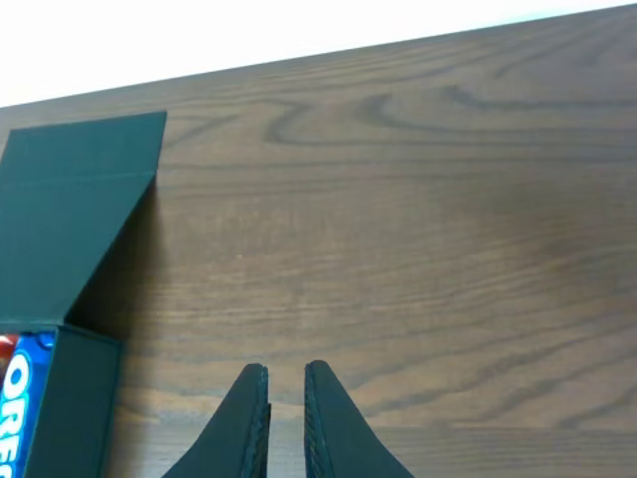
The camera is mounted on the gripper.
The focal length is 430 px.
| point (491,86) observed depth | 0.397 metres. |
| viewer distance to point (138,434) | 0.324 metres. |
| point (559,388) depth value | 0.300 metres. |
